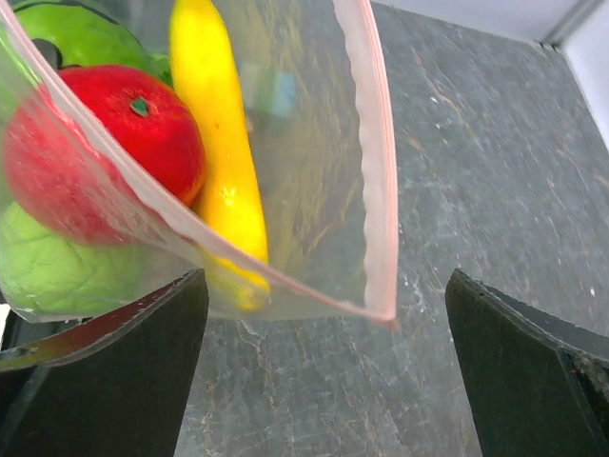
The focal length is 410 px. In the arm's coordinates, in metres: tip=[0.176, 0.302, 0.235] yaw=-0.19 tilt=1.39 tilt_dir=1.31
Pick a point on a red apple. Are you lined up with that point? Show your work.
Red apple: pixel (62, 192)
Spot straight below the gripper: (239, 372)
Error right in the image ≈ -0.096 m
Error up in the image ≈ 0.026 m
Image right, in the arm's axes = (cos(yaw), sin(yaw)) = (cos(-0.19), sin(-0.19)) = (0.982, -0.189)
Image up, in the arm's axes = (-sin(yaw), cos(yaw)) = (0.189, 0.982)
Move = error right × image right + error up × image up = -0.096 × (0.982, -0.189) + 0.026 × (0.189, 0.982) = (-0.089, 0.044) m
Goal = tip + move = (0.176, 0.302) + (-0.089, 0.044) = (0.087, 0.346) m
Distance to move = √((-0.089)² + 0.044²) = 0.099 m
Lined up (within 0.02 m)? 0.099 ≥ 0.02, so no
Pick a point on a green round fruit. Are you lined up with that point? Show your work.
Green round fruit: pixel (65, 278)
Spot straight below the gripper: (239, 372)
Error right in the image ≈ -0.097 m
Error up in the image ≈ 0.007 m
Image right, in the arm's axes = (cos(yaw), sin(yaw)) = (cos(-0.19), sin(-0.19)) = (0.982, -0.189)
Image up, in the arm's axes = (-sin(yaw), cos(yaw)) = (0.189, 0.982)
Move = error right × image right + error up × image up = -0.097 × (0.982, -0.189) + 0.007 × (0.189, 0.982) = (-0.094, 0.025) m
Goal = tip + move = (0.176, 0.302) + (-0.094, 0.025) = (0.082, 0.327) m
Distance to move = √((-0.094)² + 0.025²) = 0.097 m
Lined up (within 0.02 m)? 0.097 ≥ 0.02, so no
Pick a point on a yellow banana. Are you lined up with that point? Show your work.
Yellow banana: pixel (227, 207)
Spot straight below the gripper: (239, 372)
Error right in the image ≈ -0.035 m
Error up in the image ≈ 0.041 m
Image right, in the arm's axes = (cos(yaw), sin(yaw)) = (cos(-0.19), sin(-0.19)) = (0.982, -0.189)
Image up, in the arm's axes = (-sin(yaw), cos(yaw)) = (0.189, 0.982)
Move = error right × image right + error up × image up = -0.035 × (0.982, -0.189) + 0.041 × (0.189, 0.982) = (-0.027, 0.047) m
Goal = tip + move = (0.176, 0.302) + (-0.027, 0.047) = (0.149, 0.349) m
Distance to move = √((-0.027)² + 0.047²) = 0.054 m
Lined up (within 0.02 m)? 0.054 ≥ 0.02, so no
